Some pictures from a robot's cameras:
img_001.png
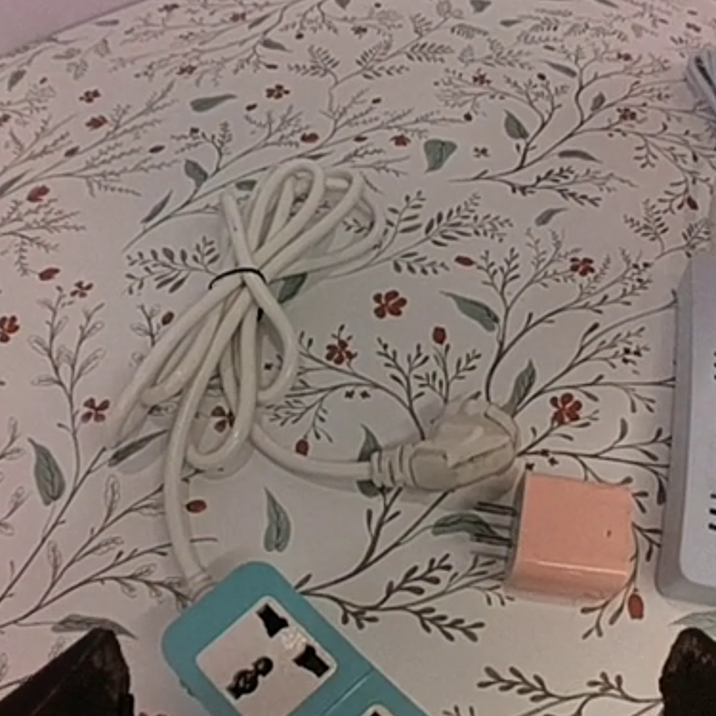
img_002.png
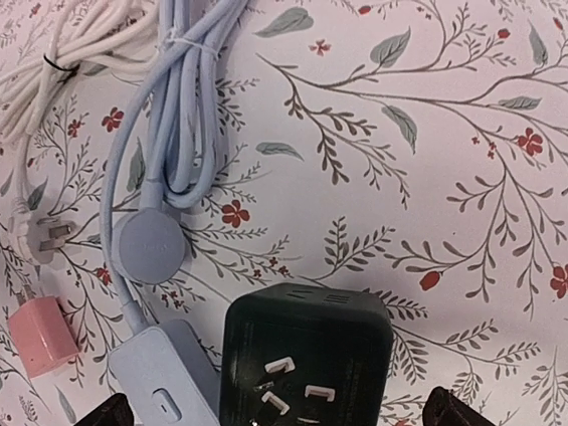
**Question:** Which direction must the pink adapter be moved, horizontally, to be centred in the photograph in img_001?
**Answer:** Left

